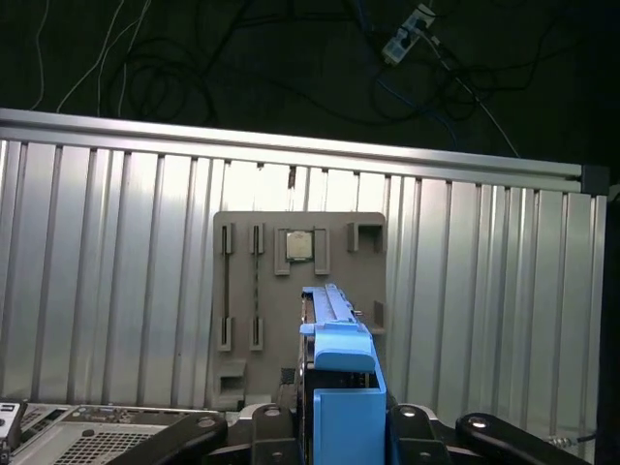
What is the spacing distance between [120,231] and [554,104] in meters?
1.468

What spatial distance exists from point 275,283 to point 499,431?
36.2 centimetres

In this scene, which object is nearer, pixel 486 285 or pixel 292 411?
pixel 292 411

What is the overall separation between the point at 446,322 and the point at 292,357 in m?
0.195

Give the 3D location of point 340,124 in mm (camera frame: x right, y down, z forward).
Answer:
(102, -381, 1288)

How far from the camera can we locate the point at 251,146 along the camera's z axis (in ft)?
1.526

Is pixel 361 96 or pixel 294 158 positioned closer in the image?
pixel 294 158

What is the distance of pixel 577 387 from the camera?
0.480 meters

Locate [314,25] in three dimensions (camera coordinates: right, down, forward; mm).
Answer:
(15, -714, 1280)

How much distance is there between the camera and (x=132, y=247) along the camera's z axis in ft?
1.475

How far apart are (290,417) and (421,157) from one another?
1.406ft

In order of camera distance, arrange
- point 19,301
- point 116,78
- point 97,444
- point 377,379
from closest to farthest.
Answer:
point 377,379 → point 97,444 → point 19,301 → point 116,78

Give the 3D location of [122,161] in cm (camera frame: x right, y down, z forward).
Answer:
(-22.2, -9.1, 45.1)

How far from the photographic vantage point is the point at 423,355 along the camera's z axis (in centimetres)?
47.0

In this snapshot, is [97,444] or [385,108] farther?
[385,108]

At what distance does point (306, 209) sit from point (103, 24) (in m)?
1.258

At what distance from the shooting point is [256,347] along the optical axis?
427 mm

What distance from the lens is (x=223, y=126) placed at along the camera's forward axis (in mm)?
1269

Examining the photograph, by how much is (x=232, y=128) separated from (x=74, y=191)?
2.886ft

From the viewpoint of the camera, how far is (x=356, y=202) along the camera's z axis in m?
0.472

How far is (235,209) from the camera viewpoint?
0.459 m

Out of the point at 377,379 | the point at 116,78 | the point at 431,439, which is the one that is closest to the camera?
the point at 431,439

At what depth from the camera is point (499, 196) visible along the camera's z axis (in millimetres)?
484
